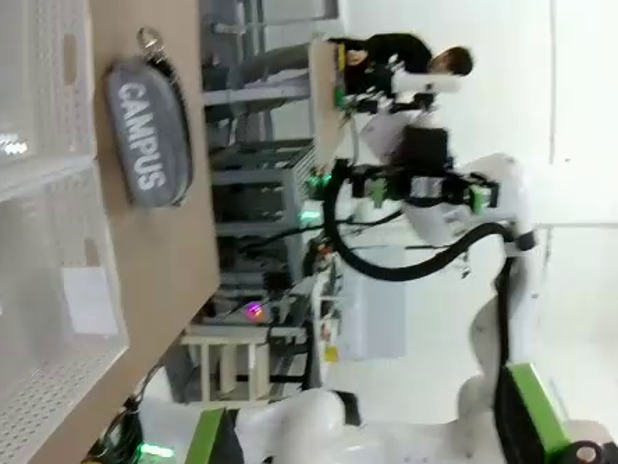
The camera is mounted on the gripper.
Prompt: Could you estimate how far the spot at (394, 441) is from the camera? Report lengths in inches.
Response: 31

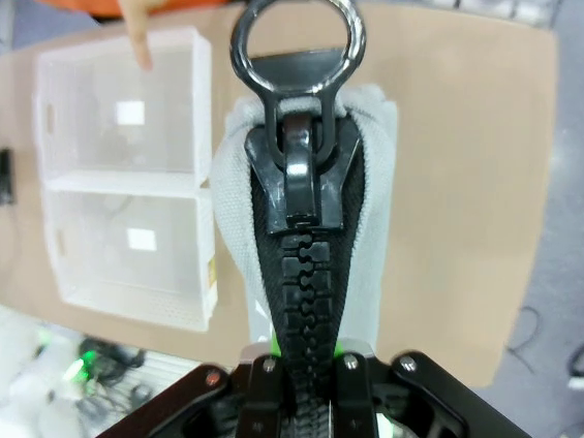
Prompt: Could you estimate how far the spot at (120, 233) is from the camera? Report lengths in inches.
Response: 24

